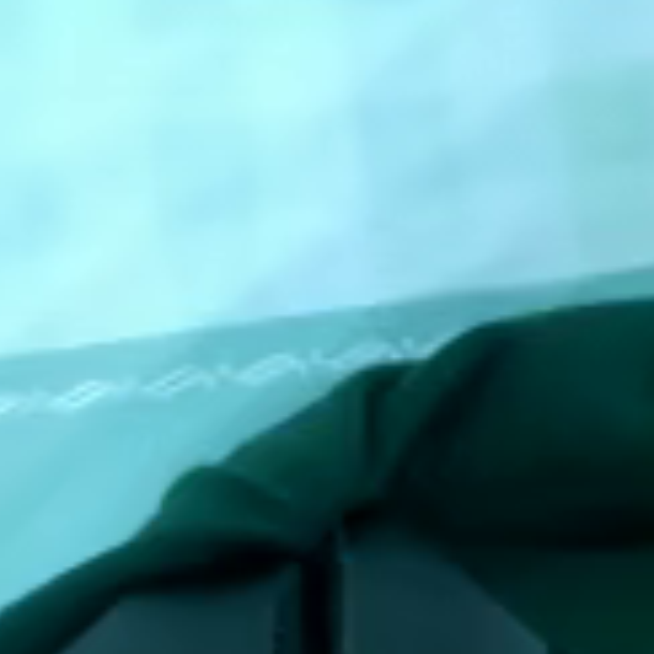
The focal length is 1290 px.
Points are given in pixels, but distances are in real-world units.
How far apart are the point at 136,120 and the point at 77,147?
25mm

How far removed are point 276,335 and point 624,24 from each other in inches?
7.20

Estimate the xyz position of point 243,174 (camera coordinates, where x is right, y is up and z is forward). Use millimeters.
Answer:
(-32, 59, 496)

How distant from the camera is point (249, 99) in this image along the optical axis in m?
0.50

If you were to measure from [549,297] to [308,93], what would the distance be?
122 mm

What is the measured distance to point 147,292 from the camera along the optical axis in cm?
48.8

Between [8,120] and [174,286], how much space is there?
92mm

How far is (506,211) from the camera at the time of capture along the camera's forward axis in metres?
0.49

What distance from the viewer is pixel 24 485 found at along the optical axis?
0.48 metres

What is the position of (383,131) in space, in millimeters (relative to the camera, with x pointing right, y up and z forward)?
(22, 76, 498)

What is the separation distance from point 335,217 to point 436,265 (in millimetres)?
43

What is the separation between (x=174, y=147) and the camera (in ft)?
1.63

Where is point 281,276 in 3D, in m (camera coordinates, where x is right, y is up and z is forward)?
(-0.017, 0.019, 0.489)

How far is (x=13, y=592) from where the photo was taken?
469mm

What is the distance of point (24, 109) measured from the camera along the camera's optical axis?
0.50m

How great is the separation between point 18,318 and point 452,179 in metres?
0.17

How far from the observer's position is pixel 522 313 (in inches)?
18.98

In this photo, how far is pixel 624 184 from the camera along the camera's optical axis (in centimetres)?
49.2
